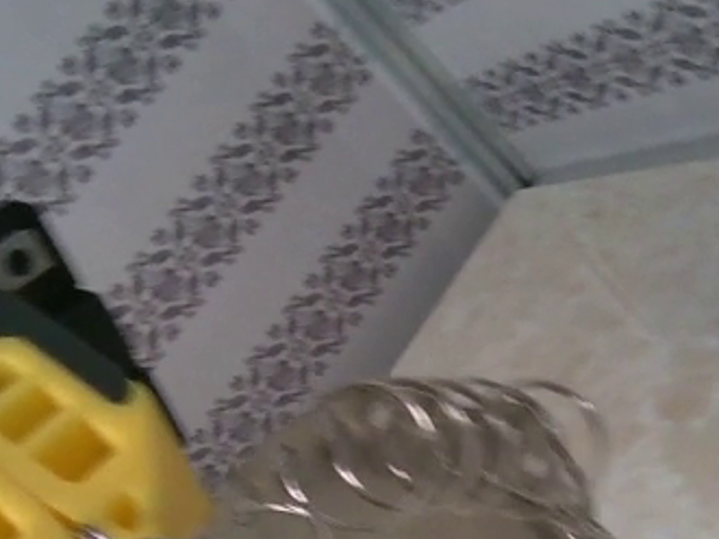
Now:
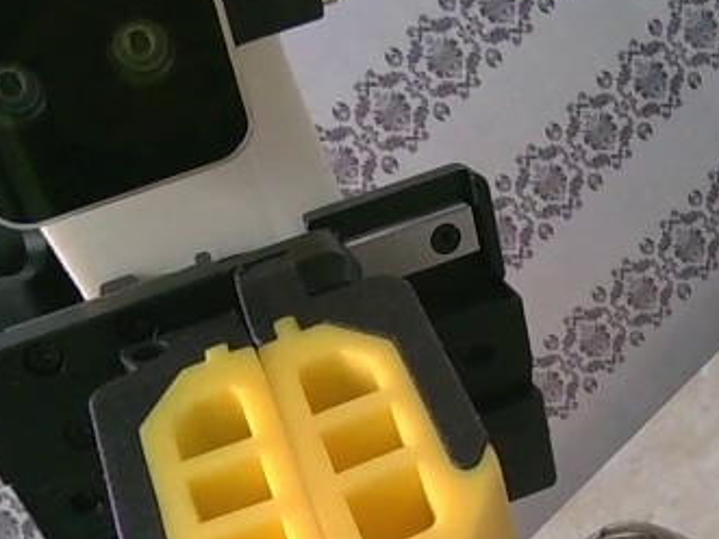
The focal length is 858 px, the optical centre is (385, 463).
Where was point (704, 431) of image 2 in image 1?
hidden
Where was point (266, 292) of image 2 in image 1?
moved
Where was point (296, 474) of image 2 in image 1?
moved
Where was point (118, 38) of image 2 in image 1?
moved
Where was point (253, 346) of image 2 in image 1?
moved
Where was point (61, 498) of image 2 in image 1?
moved
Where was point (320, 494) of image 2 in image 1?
moved
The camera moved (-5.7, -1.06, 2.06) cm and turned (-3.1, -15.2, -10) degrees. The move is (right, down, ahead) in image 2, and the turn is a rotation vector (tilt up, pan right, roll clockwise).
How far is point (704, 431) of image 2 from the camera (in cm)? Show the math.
In image 1: hidden, so can't triangulate
Depth by eye ≈ 67.9 cm
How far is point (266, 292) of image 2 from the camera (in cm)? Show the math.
In image 1: it moved, so can't triangulate
Depth by eye ≈ 13.7 cm
